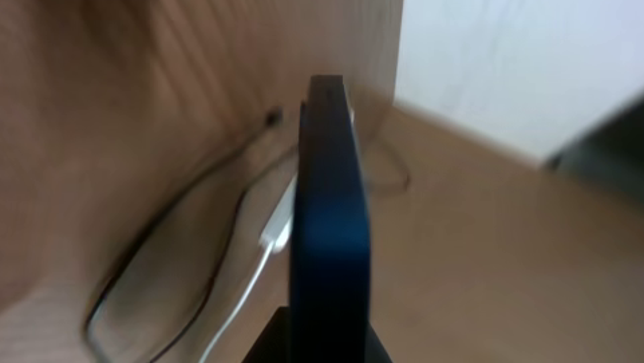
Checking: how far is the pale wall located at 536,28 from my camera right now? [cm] Approximately 57 cm
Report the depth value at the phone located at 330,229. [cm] Approximately 6 cm
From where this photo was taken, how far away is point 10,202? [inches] Approximately 7 in
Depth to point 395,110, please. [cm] Approximately 104 cm
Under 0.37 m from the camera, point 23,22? Yep
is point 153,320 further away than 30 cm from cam Yep
